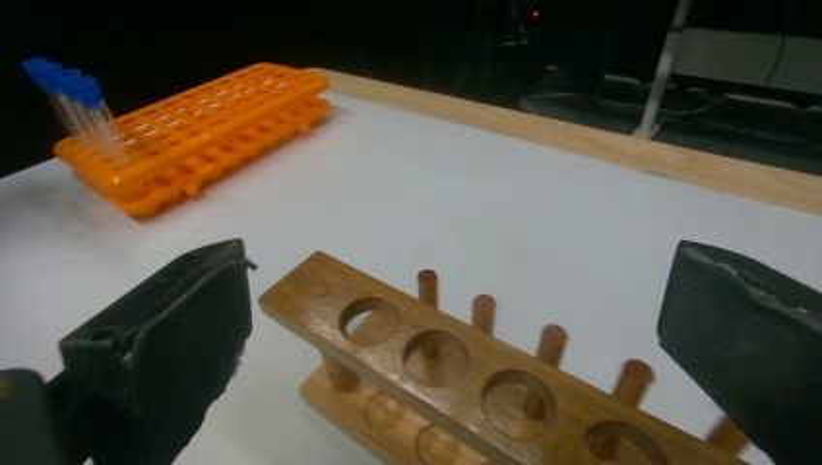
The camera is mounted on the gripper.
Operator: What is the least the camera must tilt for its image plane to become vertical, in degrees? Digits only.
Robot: 40
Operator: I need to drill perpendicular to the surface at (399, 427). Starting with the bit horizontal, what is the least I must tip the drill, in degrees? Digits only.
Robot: 86
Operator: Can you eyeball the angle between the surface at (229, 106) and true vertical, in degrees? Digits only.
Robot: 88
